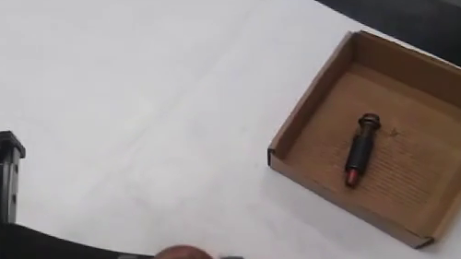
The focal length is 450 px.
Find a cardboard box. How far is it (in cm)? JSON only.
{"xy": [311, 101], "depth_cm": 43.2}
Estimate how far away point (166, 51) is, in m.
0.512
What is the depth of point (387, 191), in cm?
41.4
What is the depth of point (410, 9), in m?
0.490
